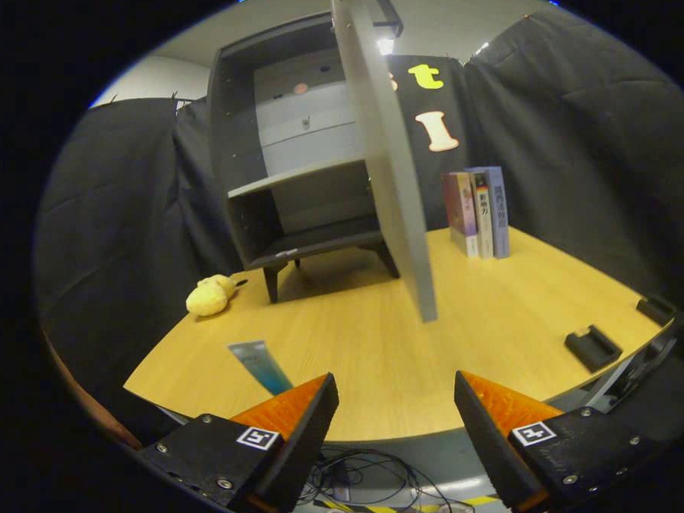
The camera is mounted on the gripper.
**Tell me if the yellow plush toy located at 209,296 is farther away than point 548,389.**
yep

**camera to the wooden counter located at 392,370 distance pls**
About 29.4 centimetres from the camera.

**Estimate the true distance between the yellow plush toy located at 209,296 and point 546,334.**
approx 79.5 centimetres

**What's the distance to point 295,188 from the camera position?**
It's 78.1 centimetres away.

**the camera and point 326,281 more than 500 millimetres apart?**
yep

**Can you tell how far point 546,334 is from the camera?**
I'd estimate 23.9 centimetres.

